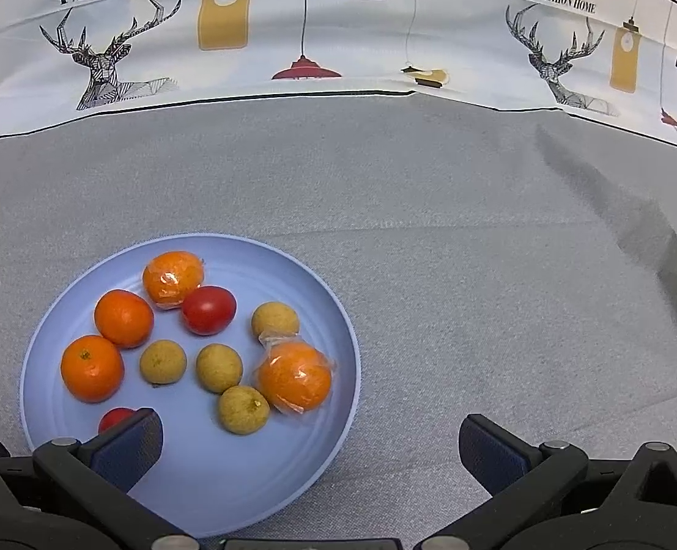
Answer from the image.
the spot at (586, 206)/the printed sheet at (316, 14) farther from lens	the printed sheet at (316, 14)
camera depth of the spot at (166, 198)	14 in
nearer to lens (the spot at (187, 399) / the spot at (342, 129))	the spot at (187, 399)
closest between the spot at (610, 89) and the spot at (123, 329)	the spot at (123, 329)
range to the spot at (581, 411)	10 in
